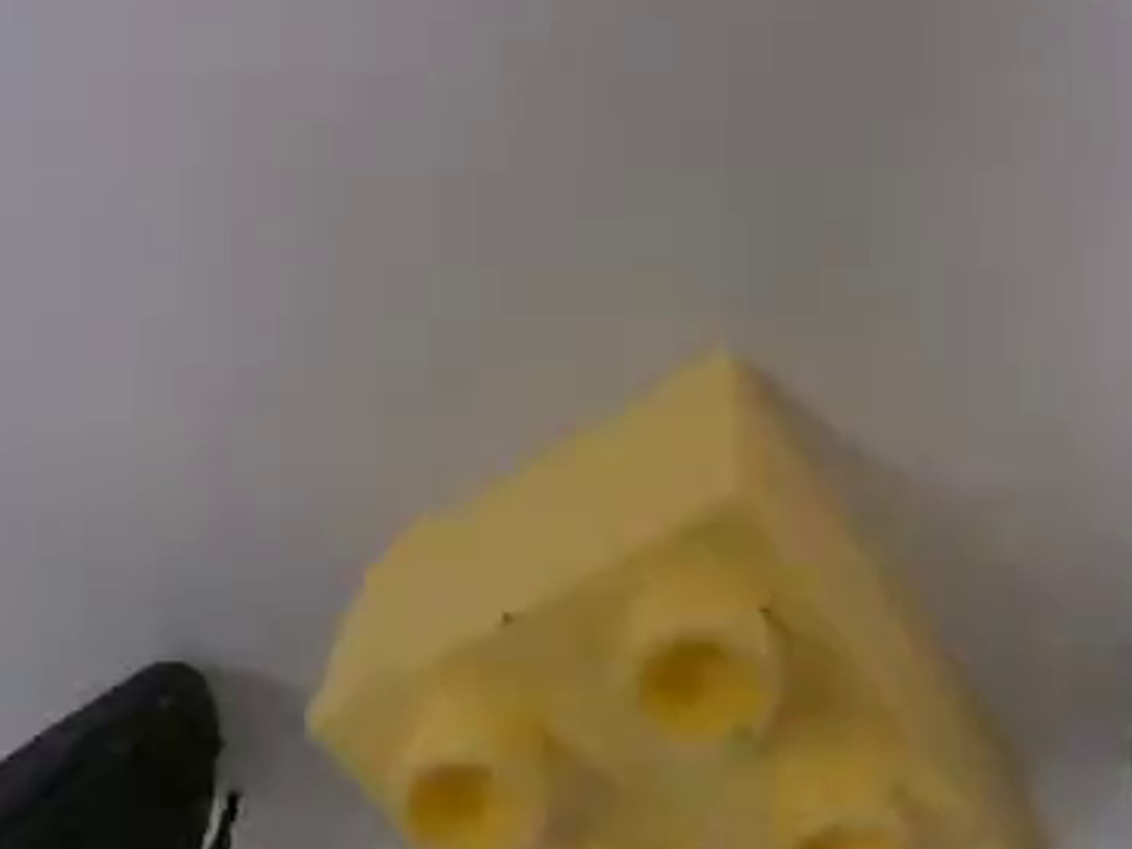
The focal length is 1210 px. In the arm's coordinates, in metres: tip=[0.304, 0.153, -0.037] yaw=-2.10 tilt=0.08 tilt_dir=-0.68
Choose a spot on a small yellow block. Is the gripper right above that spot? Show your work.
Small yellow block: at (675, 730)
Where the gripper would land: (686, 724)
Offset right in the image ~ 0.000 m
Offset up in the image ~ 0.016 m
Image right, in the arm's axes = (cos(yaw), sin(yaw)) = (cos(-2.10), sin(-2.10)) = (-0.505, -0.863)
Image up, in the arm's axes = (-sin(yaw), cos(yaw)) = (0.863, -0.505)
Move = offset right * image right + offset up * image up = 0.000 * (-0.505, -0.863) + 0.016 * (0.863, -0.505) = (0.014, -0.008) m
Target = tip + move = (0.304, 0.153) + (0.014, -0.008) = (0.318, 0.145) m
Distance to move = sqrt(0.014**2 + (-0.008)**2) = 0.016 m
Lined up (within 0.02 m)? 0.016 < 0.02, so yes
